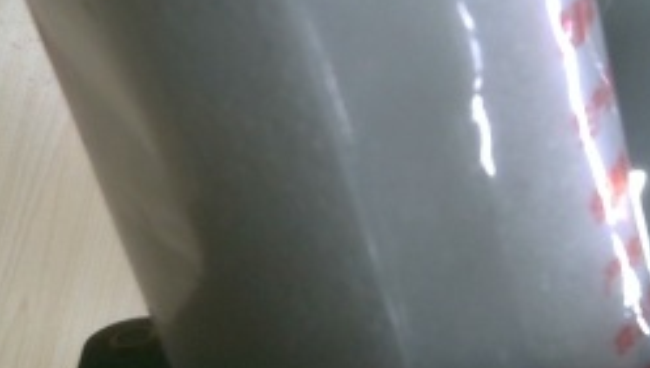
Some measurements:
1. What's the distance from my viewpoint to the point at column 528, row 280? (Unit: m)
0.061 m
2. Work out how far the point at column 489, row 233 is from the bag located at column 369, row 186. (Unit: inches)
0.6 in
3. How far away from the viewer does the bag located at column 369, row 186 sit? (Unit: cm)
5.7 cm
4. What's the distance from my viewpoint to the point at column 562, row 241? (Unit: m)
0.061 m
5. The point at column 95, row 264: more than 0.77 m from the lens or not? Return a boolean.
False
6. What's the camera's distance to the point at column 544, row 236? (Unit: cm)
6.0 cm
